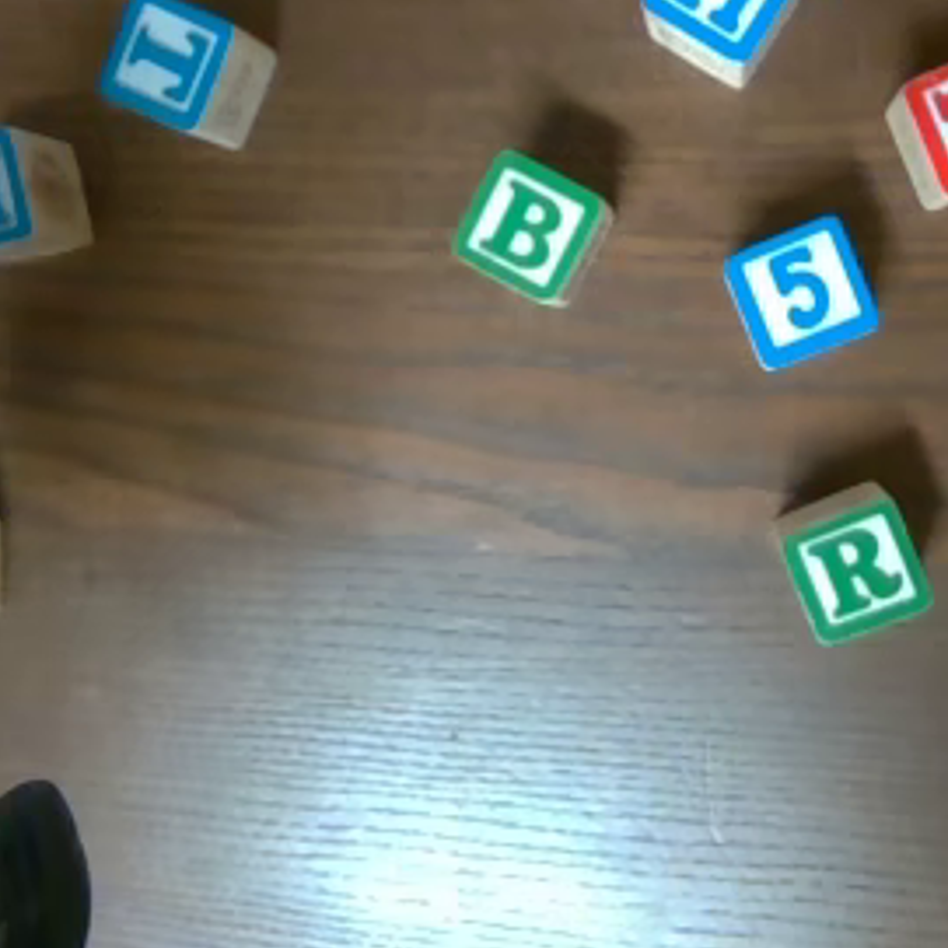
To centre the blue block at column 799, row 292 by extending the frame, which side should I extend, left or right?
right

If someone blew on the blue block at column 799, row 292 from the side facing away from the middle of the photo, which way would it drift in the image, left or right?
left

